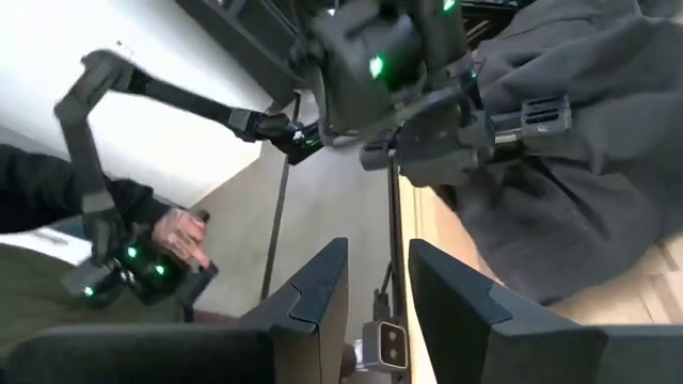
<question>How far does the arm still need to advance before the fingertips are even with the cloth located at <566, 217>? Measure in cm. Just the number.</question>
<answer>16</answer>
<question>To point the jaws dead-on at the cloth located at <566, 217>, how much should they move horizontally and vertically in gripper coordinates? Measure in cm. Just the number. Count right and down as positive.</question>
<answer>[17, 6]</answer>
